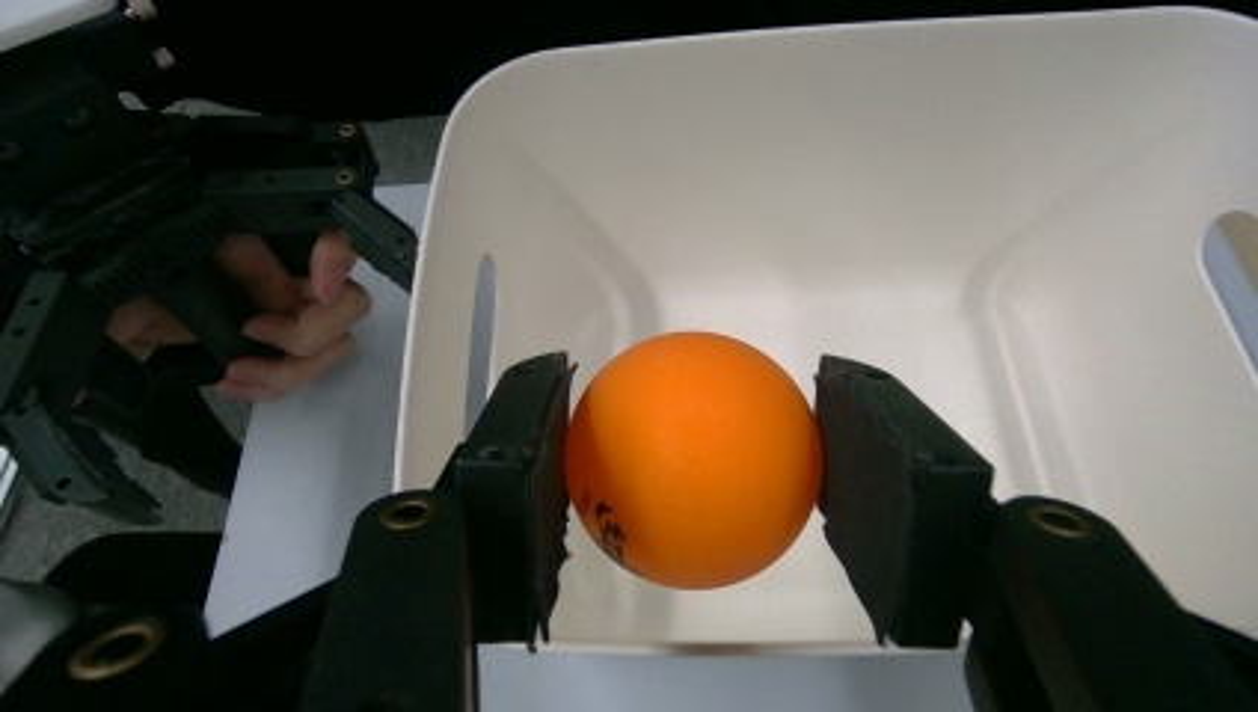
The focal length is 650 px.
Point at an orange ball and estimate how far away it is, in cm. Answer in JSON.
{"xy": [692, 467], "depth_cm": 7.8}
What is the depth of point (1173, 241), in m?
0.24
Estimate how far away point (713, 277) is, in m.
0.33
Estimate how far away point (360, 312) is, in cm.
26.8
